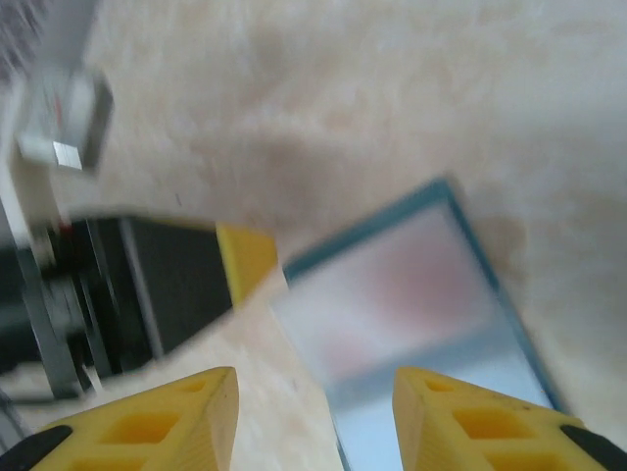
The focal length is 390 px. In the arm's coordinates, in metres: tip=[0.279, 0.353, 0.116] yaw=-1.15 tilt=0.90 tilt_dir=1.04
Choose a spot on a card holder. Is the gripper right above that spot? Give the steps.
Card holder: pixel (411, 294)
Where the gripper would land: (449, 361)
Gap right in the image ≈ -0.017 m
Gap up in the image ≈ 0.032 m
Image right, in the arm's axes = (cos(yaw), sin(yaw)) = (cos(-1.15), sin(-1.15)) = (0.408, -0.913)
Image up, in the arm's axes = (-sin(yaw), cos(yaw)) = (0.913, 0.408)
Move = gap right × image right + gap up × image up = -0.017 × (0.408, -0.913) + 0.032 × (0.913, 0.408) = (0.022, 0.029) m
Target = tip + move = (0.279, 0.353) + (0.022, 0.029) = (0.301, 0.382) m
Length of the move = √(0.022² + 0.029²) = 0.036 m
Lined up (within 0.02 m)? 0.036 ≥ 0.02, so no
